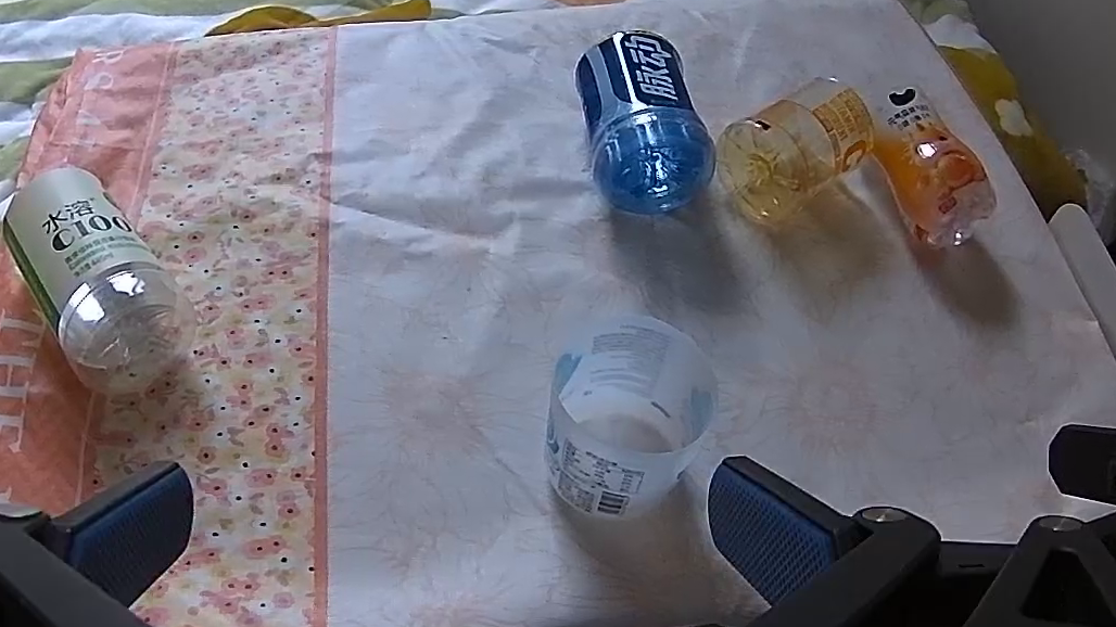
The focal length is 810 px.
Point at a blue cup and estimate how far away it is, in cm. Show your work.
Pixel: (642, 137)
Opposite edges: (588, 134), (697, 112)
Size in pixels = sqrt((697 - 588)^2 + (134 - 112)^2) = 111 px
Physical size ≈ 5.7 cm
Distance from the camera = focal length * physical size / size in pixels = 810 * 5.7 / 111 = 41.6 cm
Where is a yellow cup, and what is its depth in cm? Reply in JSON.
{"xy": [791, 160], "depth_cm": 38.5}
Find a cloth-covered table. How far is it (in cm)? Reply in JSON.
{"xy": [466, 290], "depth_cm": 39.7}
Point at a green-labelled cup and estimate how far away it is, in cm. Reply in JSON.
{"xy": [92, 263], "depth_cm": 33.2}
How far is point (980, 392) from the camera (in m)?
0.357
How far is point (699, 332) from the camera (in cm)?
38.2
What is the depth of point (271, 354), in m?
0.376
